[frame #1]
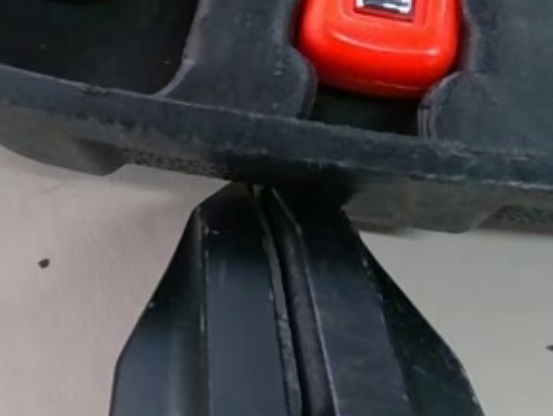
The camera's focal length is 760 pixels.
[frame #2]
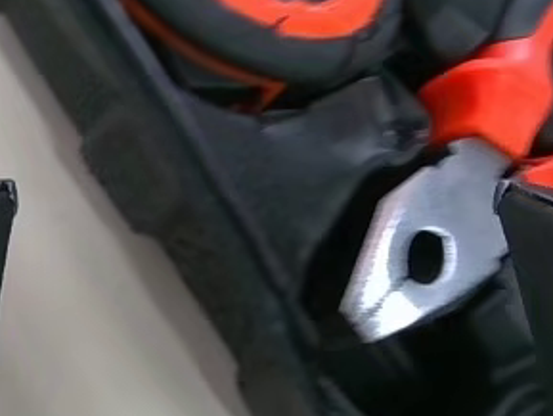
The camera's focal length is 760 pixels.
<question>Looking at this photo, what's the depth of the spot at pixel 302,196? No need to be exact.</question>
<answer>About 12 cm</answer>
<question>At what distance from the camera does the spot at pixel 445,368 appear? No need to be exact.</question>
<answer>About 13 cm</answer>
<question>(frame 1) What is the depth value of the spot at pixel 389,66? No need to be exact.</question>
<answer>About 9 cm</answer>
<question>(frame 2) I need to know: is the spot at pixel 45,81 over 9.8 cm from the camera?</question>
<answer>Yes</answer>
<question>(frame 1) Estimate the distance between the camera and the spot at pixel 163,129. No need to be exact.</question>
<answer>About 7 cm</answer>
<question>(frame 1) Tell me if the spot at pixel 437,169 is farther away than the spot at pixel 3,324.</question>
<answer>No</answer>
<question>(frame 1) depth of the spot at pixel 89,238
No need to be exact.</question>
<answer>About 10 cm</answer>
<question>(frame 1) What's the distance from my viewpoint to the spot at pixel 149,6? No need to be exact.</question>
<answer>About 10 cm</answer>
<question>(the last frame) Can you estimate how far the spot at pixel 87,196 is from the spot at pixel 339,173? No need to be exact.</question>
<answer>About 4 cm</answer>
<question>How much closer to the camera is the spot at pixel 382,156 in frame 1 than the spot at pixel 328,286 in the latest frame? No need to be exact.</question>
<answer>5 cm</answer>
